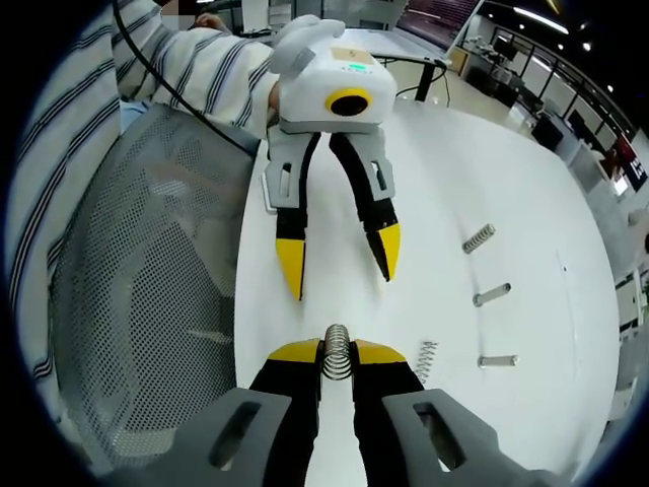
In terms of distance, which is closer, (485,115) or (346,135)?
(346,135)

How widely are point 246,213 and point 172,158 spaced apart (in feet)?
0.399

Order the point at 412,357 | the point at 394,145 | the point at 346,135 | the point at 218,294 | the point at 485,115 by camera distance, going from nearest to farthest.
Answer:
the point at 346,135 < the point at 412,357 < the point at 218,294 < the point at 394,145 < the point at 485,115

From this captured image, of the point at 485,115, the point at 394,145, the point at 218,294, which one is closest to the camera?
the point at 218,294

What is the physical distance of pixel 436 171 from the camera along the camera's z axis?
0.310m

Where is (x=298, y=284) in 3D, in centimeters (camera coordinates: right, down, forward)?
(-2.7, 2.9, 16.7)

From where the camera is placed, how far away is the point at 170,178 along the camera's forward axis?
7.13 inches

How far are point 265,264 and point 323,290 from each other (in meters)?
0.072

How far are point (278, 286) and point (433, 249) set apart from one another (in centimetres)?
18.9

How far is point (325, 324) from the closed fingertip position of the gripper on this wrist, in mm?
82

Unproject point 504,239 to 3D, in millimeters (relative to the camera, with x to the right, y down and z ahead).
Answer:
(273, -12, 262)

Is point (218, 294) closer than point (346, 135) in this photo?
No

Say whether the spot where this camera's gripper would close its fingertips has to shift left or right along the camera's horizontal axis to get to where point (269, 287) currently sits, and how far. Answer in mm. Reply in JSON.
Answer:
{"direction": "left", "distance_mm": 72}

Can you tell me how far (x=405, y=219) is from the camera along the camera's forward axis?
264 mm

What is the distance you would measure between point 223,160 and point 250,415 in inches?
11.47

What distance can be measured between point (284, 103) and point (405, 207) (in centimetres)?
20.9

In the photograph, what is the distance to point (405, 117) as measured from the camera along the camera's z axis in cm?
38.4

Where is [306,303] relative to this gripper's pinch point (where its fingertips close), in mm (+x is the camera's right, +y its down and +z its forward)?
(-31, -4, 88)

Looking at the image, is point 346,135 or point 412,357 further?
point 412,357

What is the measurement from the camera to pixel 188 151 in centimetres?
19.8

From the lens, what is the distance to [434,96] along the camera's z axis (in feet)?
6.995

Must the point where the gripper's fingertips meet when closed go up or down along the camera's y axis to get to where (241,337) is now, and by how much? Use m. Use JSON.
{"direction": "down", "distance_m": 0.031}

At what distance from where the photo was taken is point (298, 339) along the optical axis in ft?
0.649

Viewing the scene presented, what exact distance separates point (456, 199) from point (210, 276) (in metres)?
0.358

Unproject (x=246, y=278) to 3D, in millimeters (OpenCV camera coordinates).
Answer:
(-95, 34, 222)

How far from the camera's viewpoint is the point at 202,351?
7.17 inches

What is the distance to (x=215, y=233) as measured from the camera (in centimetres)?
23.8
